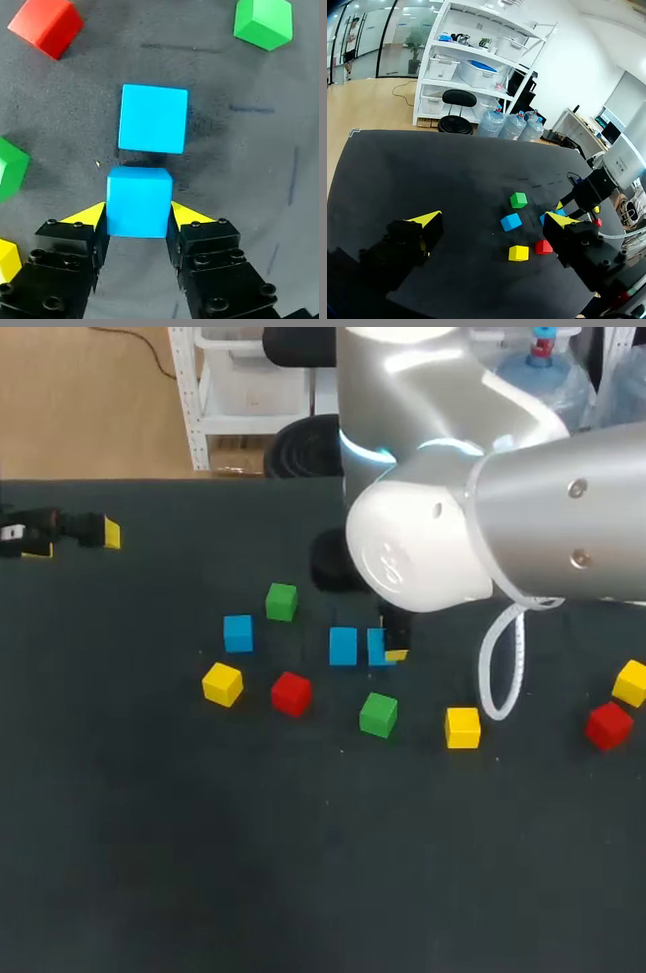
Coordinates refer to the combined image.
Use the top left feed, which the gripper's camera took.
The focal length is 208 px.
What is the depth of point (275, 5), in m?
0.09
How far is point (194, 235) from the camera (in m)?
0.07
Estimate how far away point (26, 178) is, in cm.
12.2
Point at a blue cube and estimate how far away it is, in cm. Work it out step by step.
Location: (137, 202)
Opposite edges: (106, 202), (171, 202)
Apparent size = 171 - 106 = 65 px
Real size ≈ 2.9 cm
Depth = focal length * real size / apparent size = 208 * 2.9 / 65 = 9.3 cm
